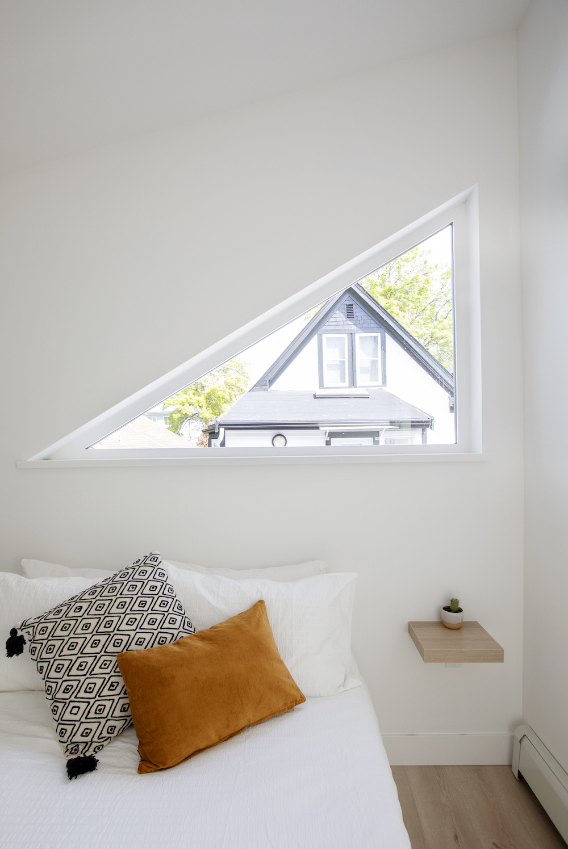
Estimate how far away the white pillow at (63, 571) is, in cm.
187.2
